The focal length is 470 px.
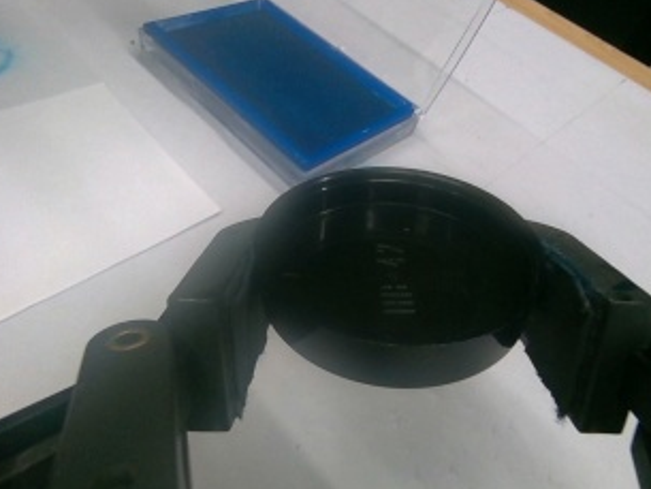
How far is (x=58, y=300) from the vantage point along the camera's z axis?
167 mm

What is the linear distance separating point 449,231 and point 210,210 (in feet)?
0.44

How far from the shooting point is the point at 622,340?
61 mm

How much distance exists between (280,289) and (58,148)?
0.592 feet

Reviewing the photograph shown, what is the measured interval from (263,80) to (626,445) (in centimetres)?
22.9

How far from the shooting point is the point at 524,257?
0.08 m

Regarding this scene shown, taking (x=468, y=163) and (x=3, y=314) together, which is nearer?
(x=3, y=314)

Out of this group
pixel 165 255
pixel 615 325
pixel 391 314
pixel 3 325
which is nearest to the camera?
pixel 615 325

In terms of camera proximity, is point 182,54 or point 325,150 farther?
point 182,54

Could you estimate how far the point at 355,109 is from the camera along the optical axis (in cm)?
24.0

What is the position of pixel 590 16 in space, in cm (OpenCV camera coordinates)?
(87.8, -75.8, 147.4)

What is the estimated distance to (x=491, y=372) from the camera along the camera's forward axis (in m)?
0.18

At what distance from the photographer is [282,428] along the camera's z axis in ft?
0.50

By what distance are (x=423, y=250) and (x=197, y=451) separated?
0.330 ft

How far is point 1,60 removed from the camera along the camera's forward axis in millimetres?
240

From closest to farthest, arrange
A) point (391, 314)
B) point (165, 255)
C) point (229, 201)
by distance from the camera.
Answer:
point (391, 314)
point (165, 255)
point (229, 201)

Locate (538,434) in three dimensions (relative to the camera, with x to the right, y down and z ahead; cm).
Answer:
(7.8, 6.9, 16.4)

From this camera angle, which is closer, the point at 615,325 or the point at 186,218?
the point at 615,325

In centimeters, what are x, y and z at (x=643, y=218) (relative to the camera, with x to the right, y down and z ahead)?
(17.9, -1.4, 24.9)

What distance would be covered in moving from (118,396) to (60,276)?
13.9 cm

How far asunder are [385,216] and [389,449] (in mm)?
95

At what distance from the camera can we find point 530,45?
35.7cm

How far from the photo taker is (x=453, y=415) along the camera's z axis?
0.537ft
